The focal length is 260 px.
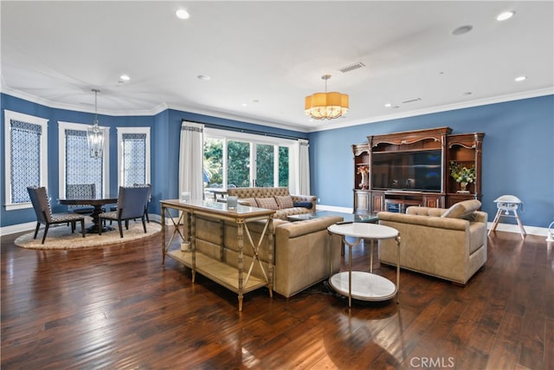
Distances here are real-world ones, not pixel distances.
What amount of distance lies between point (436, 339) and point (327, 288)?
1086mm

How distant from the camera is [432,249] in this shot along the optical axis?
3.07 meters

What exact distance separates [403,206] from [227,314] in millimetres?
5769

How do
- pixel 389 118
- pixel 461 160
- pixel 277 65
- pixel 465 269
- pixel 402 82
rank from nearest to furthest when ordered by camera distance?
1. pixel 465 269
2. pixel 277 65
3. pixel 402 82
4. pixel 461 160
5. pixel 389 118

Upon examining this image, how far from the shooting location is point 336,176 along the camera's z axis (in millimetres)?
8750

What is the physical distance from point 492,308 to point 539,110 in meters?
5.07

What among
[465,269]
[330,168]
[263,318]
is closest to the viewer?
[263,318]

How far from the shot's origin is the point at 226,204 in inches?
116

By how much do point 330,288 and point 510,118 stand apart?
18.8 feet

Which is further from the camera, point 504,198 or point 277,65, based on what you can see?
point 504,198

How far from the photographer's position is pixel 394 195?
688 centimetres

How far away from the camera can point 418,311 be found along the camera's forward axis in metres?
2.35

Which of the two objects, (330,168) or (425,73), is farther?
(330,168)

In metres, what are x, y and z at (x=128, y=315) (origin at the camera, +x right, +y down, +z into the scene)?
(-1.28, 1.12, 2.27)

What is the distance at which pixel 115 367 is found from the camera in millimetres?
1646

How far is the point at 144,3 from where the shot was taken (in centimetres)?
257

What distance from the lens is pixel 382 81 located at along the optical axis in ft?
15.3

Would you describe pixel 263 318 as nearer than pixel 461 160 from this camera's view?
Yes

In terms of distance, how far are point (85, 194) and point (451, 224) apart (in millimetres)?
7098

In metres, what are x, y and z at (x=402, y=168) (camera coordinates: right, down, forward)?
(3.31, -0.43, 6.94)

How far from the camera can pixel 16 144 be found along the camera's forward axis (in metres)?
5.37

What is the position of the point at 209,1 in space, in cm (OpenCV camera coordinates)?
(-65, -177, 254)

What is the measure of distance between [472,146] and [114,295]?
704cm
